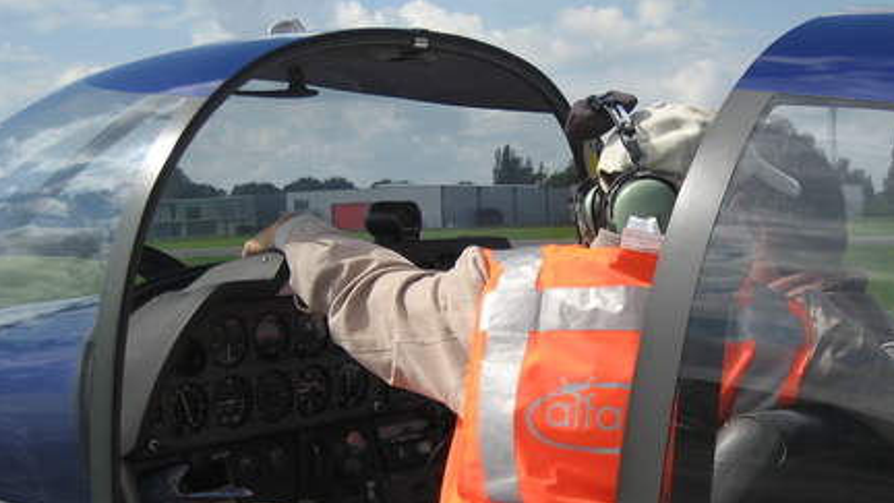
Grasp planning: width of the headset?
[a] 0.7 ft
[b] 0.4 ft
[c] 0.2 ft
[d] 0.1 ft
Answer: [a] 0.7 ft
Please compute the straight-line distance between the headset ear cup located at (640, 199) and the pilot located at (553, 373).
[a] 0.3 ft
[b] 1.0 ft
[c] 0.6 ft
Answer: [b] 1.0 ft
